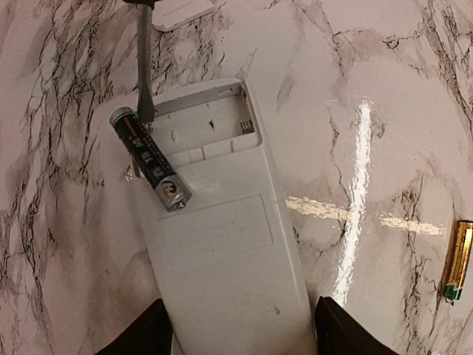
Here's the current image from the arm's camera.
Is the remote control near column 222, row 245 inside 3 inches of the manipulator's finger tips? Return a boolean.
True
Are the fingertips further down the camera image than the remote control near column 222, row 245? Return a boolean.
True
